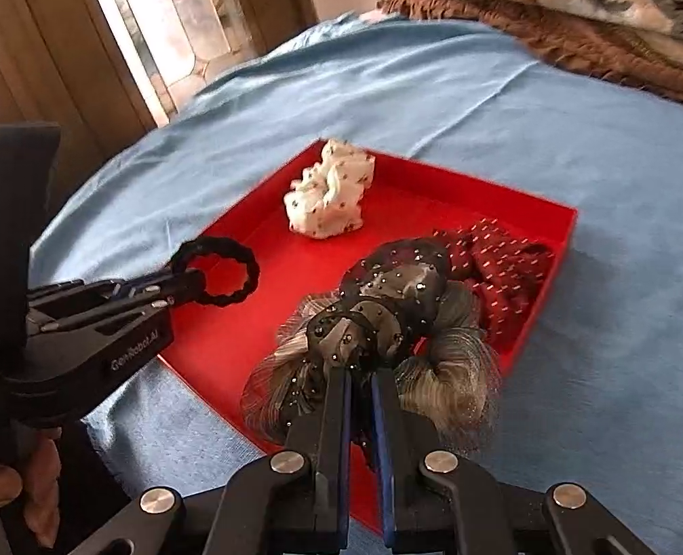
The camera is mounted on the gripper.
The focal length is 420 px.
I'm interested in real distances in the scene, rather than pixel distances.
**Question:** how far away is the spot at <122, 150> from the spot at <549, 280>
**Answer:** 1006 millimetres

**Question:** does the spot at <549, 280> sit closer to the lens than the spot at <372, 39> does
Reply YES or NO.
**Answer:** YES

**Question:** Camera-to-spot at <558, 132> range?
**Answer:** 368 millimetres

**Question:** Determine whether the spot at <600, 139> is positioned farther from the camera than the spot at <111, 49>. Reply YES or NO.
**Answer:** NO

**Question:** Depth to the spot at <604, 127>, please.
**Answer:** 361 millimetres

